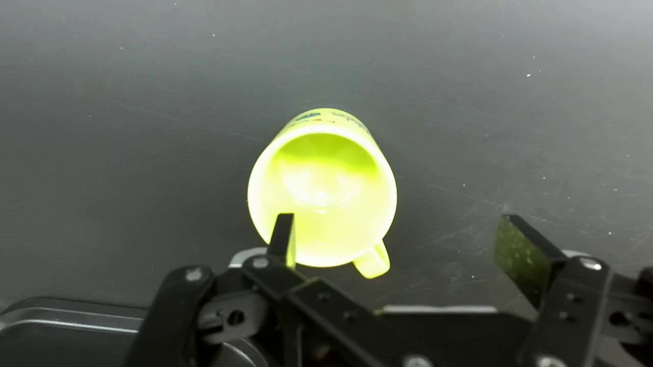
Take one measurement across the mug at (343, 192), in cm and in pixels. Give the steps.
Actual size ~ 8.3 cm
Opposite edges: (248, 182), (396, 198)
Apparent size = sqrt((396 - 248)**2 + (198 - 182)**2) = 149 px
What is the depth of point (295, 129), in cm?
20.3
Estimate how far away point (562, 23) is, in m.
0.27
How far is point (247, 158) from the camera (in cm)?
30.6
